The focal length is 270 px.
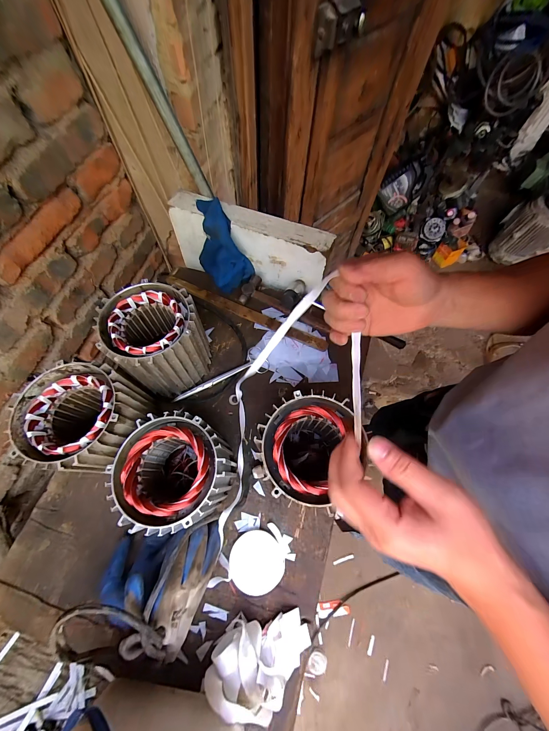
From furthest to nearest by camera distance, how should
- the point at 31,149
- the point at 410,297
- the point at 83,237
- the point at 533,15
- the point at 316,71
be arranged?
the point at 533,15 > the point at 83,237 > the point at 316,71 > the point at 31,149 > the point at 410,297

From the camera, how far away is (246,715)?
1.041ft

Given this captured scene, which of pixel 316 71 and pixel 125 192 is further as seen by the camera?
pixel 125 192

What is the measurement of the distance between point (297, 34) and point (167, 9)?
18.9 centimetres

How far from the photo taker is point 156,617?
0.322 meters

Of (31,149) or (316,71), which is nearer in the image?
(31,149)

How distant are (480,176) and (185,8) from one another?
1.304 meters

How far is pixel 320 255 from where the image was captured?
0.519 metres

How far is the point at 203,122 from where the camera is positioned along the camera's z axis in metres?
0.476

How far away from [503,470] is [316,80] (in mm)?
656

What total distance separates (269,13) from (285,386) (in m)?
0.537

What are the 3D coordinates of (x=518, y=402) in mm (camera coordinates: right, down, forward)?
(224, 34, 250)

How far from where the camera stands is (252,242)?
54.0 centimetres

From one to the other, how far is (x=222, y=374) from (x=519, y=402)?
0.423 metres

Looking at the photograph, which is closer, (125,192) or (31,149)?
(31,149)

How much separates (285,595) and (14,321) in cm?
61.4

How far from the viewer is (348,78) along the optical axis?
20.59 inches

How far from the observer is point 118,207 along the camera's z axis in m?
0.571

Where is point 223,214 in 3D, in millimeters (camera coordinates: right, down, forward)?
(-97, -286, 515)

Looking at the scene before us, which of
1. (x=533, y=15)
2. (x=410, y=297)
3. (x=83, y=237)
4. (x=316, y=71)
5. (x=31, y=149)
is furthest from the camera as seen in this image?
(x=533, y=15)

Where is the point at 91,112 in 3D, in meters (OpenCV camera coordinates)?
(-0.289, -0.400, 0.430)

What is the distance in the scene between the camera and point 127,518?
12.56 inches

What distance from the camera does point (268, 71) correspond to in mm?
468
